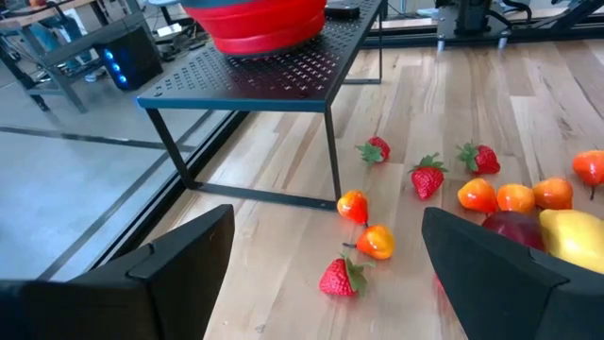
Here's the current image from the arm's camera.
How much reach is still needed along the approach axis to get level with the black perforated metal stand at pixel (282, 77)? 22.4 cm
To center the gripper on the black perforated metal stand at pixel (282, 77), go left or right? left
In the camera's picture, would you move the gripper up or down to point at the black perforated metal stand at pixel (282, 77)? up
